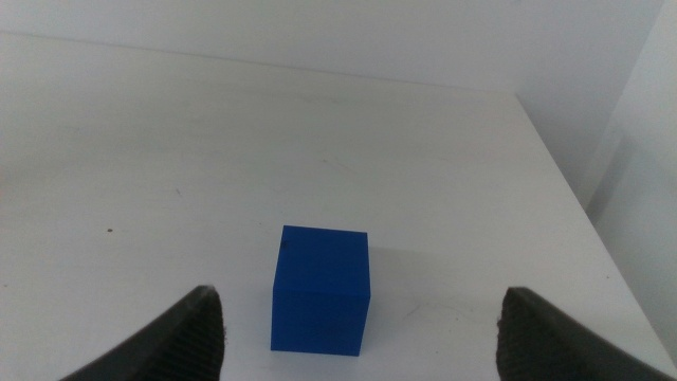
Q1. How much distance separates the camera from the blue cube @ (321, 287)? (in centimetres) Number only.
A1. 24.0

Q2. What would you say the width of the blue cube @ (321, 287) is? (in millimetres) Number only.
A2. 48

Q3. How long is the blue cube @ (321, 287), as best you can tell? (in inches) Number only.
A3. 2.7

